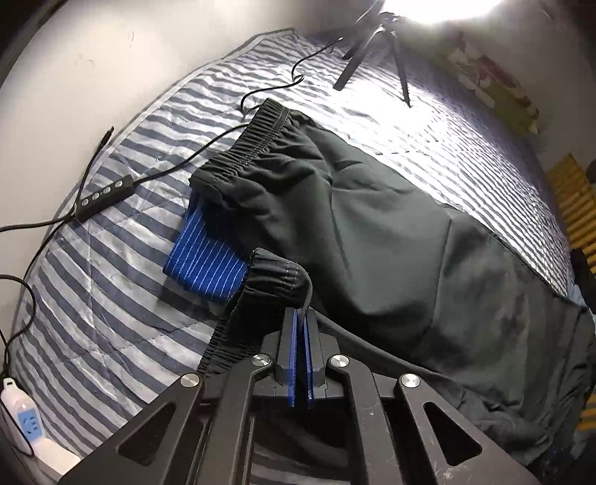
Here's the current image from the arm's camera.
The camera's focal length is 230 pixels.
If you measured from the camera, would the surface at <161, 351> or the surface at <109, 200> be closer?
A. the surface at <109, 200> B. the surface at <161, 351>
B. the surface at <161, 351>
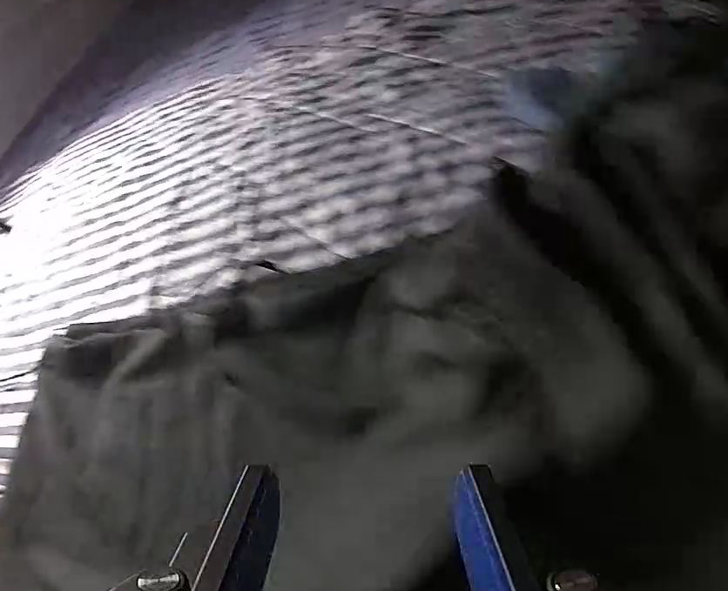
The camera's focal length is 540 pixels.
If you measured from the camera, would the surface at <254, 570> or the surface at <286, 167> be closer?
A. the surface at <286, 167> B. the surface at <254, 570>
B. the surface at <254, 570>
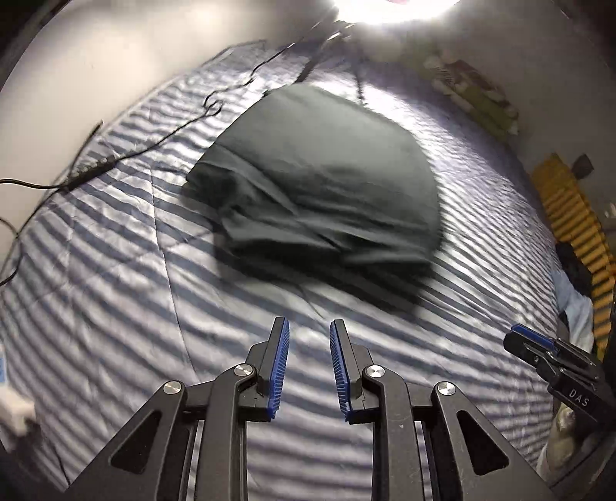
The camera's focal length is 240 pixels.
If you measured from the camera, would the surface at <333, 73> or the surface at <390, 340> be closer?
A. the surface at <390, 340> B. the surface at <333, 73>
A. the surface at <390, 340>
